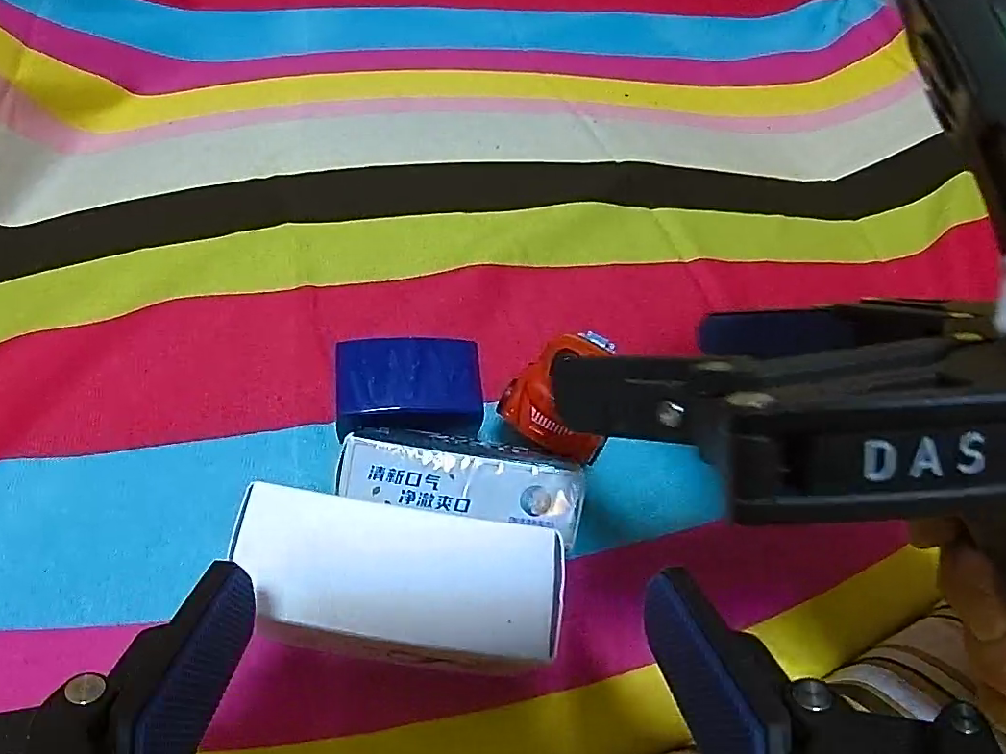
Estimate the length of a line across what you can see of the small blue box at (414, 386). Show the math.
Actual size ≈ 4.7 cm
Edges: (336, 388), (480, 385)
Size in the image = √((480 - 336)² + (388 - 385)²) = 144 px
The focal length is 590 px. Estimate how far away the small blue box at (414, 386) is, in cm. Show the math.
Depth = focal length × actual size / size in the image = 590 × 4.7 / 144 = 19.3 cm
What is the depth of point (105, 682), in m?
0.074
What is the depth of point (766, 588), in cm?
18.9
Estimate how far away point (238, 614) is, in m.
0.106
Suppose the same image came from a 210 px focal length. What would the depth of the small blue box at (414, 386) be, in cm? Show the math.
Depth = focal length × actual size / size in the image = 210 × 4.7 / 144 = 6.9 cm
